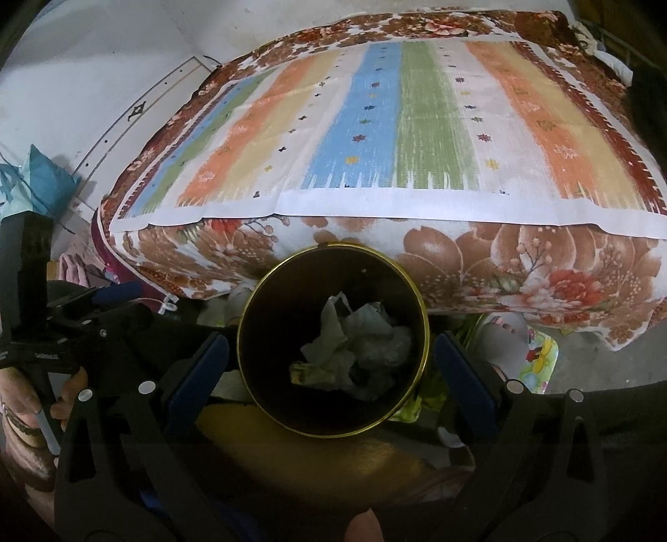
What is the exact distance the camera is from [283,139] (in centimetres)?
44.0

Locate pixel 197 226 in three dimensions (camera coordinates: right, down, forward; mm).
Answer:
(-241, -69, 417)

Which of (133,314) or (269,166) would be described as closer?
(133,314)

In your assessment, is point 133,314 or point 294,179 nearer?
point 133,314

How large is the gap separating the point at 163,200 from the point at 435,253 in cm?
57.4

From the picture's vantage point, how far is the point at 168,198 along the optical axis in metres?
0.486

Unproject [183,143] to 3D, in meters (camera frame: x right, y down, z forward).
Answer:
(-0.501, -0.411, 0.696)

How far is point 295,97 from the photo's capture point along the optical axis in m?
0.551

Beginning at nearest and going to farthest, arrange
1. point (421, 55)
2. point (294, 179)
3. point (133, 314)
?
point (133, 314) → point (294, 179) → point (421, 55)

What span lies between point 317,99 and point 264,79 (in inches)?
18.92

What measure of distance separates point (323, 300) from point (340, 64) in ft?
2.265

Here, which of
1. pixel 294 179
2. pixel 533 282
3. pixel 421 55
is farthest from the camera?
pixel 421 55

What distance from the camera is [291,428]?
24.6 centimetres

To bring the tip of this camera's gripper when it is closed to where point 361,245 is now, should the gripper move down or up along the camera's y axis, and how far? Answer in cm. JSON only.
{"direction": "up", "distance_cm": 6.0}

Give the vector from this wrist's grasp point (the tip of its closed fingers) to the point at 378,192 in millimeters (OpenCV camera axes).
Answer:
(55, -122, 164)

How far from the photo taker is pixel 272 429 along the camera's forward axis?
0.947ft

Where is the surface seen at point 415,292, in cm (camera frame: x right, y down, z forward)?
(9.4, 3.1, 27.1)

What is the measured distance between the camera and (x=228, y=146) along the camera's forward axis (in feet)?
1.714

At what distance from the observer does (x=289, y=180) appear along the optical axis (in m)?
0.354

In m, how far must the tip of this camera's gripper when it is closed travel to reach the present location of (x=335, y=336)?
0.266

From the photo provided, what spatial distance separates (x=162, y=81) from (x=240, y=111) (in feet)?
3.009

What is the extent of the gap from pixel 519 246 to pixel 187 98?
1591 millimetres

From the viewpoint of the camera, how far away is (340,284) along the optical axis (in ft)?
1.388

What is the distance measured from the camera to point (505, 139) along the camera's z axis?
27.6 centimetres

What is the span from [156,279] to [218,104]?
2.361ft

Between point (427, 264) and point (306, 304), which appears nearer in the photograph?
point (427, 264)

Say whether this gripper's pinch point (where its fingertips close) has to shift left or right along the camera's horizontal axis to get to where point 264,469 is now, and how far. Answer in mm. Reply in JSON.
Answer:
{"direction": "left", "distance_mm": 84}
